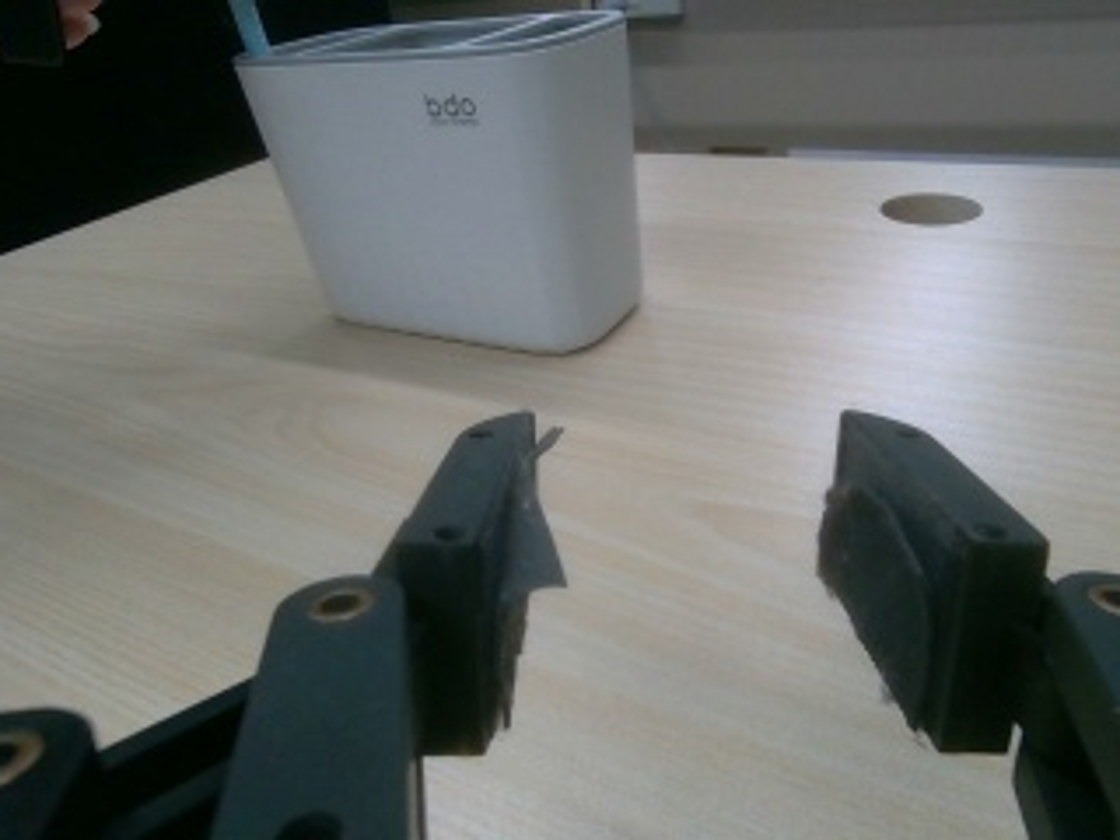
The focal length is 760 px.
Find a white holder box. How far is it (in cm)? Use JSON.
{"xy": [446, 131], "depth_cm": 25.5}
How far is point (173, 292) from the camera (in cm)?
40.6
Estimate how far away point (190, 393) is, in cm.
30.6
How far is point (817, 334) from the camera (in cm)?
29.3
